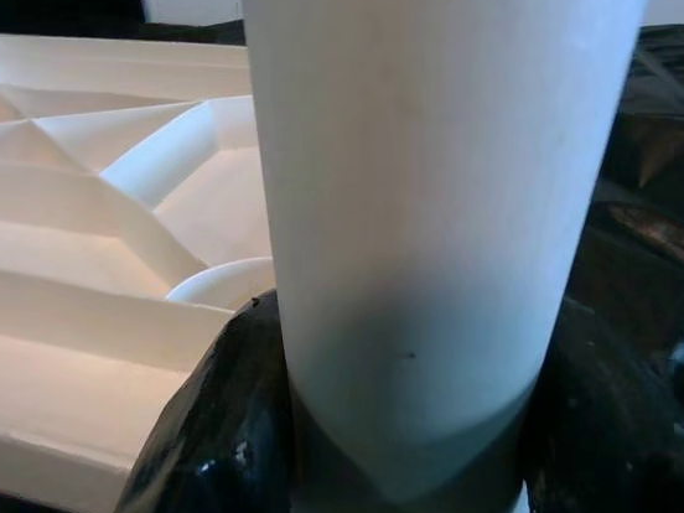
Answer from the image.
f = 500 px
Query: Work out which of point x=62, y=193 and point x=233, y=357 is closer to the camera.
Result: point x=233, y=357
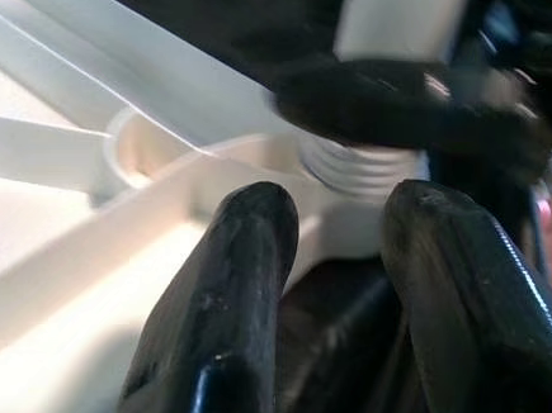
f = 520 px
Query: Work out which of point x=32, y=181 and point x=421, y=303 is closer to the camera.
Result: point x=421, y=303
